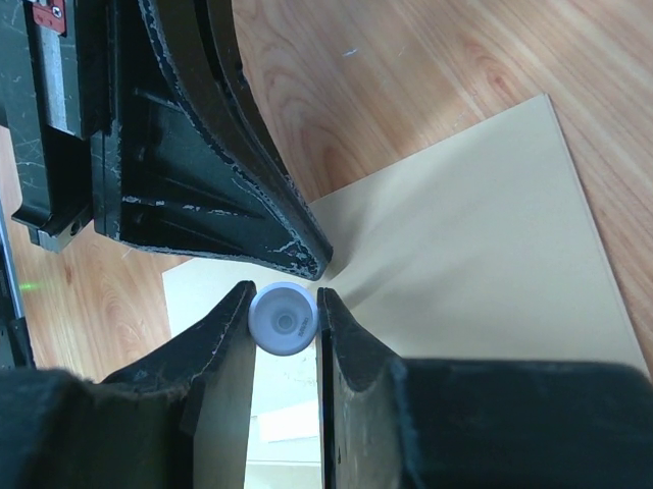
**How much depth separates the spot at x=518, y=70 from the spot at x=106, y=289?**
0.172 m.

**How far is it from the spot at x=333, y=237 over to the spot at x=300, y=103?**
0.064 m.

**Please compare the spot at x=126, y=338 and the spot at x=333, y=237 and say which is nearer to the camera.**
The spot at x=333, y=237.

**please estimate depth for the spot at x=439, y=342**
0.156 m.

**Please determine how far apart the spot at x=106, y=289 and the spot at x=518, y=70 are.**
0.294 m.

